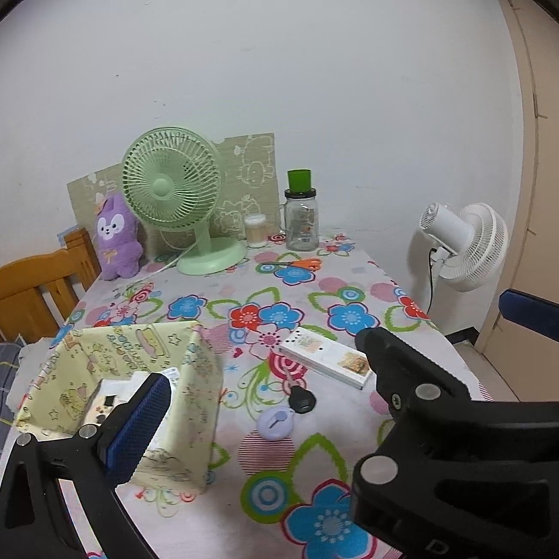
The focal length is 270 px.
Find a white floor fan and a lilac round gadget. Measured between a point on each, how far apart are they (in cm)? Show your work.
White floor fan: pixel (471, 237), depth: about 60.4 cm
Lilac round gadget: pixel (275, 422), depth: about 25.9 cm
Gap across the image: about 64.8 cm
Depth gap = 60.4 - 25.9 = 34.5 cm
Total distance = sqrt(gap across the image^2 + depth gap^2) = sqrt(64.8^2 + 34.5^2) = 73.4 cm
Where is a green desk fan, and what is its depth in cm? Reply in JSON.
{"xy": [170, 167], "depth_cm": 39.9}
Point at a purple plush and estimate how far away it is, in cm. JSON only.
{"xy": [120, 251], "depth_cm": 57.3}
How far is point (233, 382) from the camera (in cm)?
32.2
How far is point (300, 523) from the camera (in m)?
0.173
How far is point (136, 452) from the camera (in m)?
0.075
